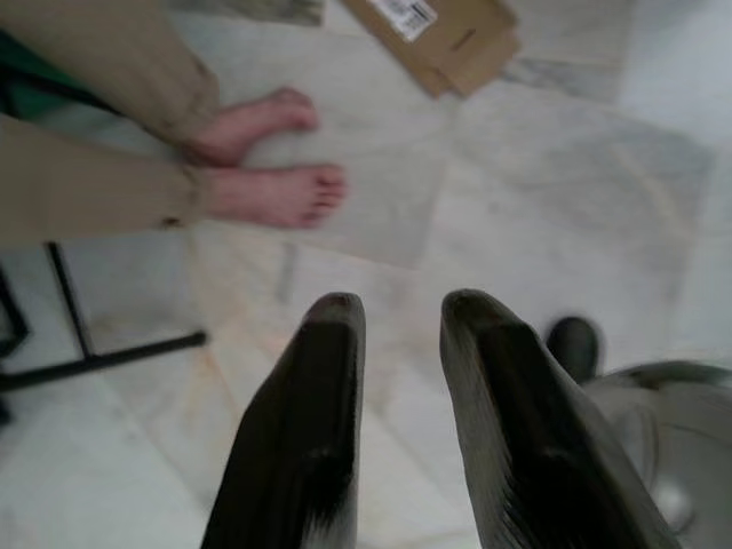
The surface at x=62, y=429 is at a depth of 82.7 cm.
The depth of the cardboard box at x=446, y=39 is 64.1 cm.
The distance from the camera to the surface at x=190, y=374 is 75.5 cm.
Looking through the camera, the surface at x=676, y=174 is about 58.5 cm away.
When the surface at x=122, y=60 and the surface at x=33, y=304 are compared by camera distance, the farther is the surface at x=33, y=304.
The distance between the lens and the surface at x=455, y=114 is 64.9 cm.
